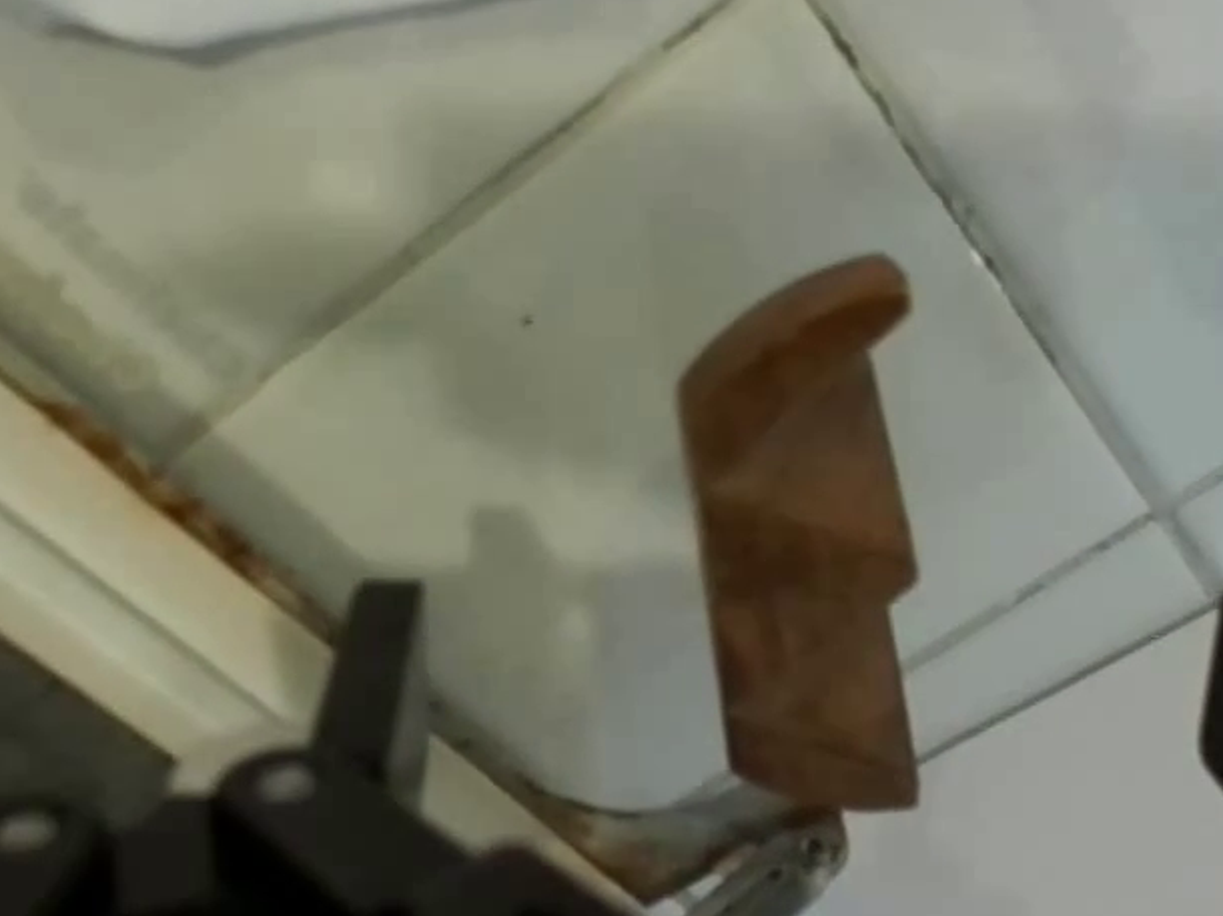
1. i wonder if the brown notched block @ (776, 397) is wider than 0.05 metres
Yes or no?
no
